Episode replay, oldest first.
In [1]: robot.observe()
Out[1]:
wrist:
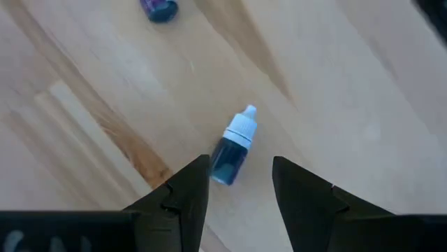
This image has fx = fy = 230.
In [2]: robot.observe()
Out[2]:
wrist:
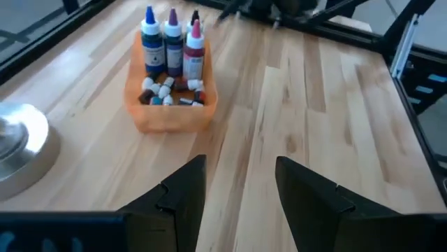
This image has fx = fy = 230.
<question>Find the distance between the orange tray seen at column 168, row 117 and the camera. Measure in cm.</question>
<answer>31.4</answer>
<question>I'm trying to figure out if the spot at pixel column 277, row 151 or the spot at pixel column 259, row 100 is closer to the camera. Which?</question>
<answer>spot at pixel column 277, row 151</answer>
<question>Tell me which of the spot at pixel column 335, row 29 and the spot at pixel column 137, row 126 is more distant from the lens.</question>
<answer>spot at pixel column 335, row 29</answer>
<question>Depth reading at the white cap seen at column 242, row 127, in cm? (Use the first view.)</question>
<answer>14.8</answer>
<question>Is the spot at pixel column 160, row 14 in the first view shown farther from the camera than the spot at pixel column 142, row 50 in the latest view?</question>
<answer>nope</answer>
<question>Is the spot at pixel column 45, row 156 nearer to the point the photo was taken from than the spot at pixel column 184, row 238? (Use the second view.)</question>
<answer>nope</answer>
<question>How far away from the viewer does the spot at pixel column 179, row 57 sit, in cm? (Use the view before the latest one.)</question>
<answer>14.8</answer>
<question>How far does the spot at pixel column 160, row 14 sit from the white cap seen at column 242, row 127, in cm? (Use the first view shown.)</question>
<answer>8.9</answer>
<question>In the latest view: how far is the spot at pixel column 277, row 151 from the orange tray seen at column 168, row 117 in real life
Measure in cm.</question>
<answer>18.1</answer>
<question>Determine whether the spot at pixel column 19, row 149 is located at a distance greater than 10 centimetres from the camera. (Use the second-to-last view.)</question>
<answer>yep</answer>
